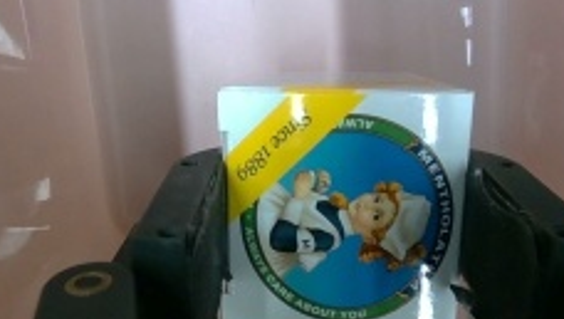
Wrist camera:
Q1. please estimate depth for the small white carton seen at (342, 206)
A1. 3.6 in

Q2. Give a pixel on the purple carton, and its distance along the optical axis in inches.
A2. purple carton not visible

